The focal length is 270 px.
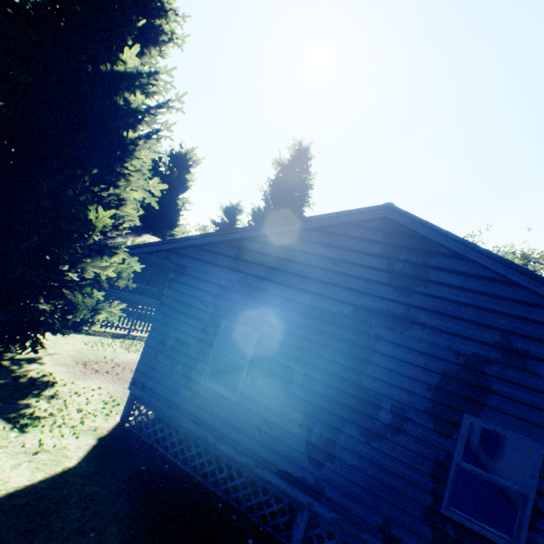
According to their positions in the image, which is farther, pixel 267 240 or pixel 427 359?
pixel 267 240

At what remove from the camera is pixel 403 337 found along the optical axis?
16.7 ft

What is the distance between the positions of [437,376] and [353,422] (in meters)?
1.72

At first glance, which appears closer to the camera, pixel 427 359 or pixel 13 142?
pixel 427 359

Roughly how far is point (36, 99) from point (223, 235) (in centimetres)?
619

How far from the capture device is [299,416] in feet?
17.9

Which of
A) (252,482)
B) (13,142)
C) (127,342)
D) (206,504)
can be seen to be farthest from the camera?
(127,342)

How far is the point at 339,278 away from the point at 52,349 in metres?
10.9

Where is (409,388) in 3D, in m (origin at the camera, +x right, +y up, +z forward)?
(2.46, -2.08, 4.88)

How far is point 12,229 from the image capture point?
7.34 meters

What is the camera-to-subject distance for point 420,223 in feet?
15.9

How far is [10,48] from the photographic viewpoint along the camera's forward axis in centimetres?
698

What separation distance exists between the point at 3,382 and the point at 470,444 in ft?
55.8

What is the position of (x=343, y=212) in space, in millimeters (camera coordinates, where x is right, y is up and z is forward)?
(1431, 1177, 5418)

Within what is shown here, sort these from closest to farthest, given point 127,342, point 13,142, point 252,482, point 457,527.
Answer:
point 457,527 < point 252,482 < point 13,142 < point 127,342

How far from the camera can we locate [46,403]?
274 inches

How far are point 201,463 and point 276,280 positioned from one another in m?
4.82

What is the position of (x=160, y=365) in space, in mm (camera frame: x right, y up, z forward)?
(-2881, -2421, 7012)

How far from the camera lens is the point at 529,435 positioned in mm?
4168

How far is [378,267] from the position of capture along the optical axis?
5527mm

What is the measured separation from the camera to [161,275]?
979 inches

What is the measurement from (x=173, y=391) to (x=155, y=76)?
31.5 ft

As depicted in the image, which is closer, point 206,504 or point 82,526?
point 82,526
